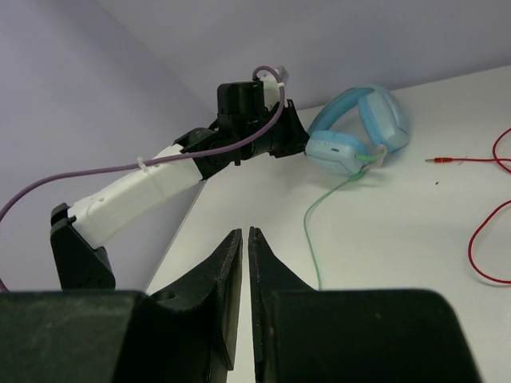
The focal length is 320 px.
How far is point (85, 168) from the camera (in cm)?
77.0
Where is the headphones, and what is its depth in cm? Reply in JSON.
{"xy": [338, 152], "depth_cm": 52.7}
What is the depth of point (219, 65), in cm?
81.5
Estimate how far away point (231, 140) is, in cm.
46.7
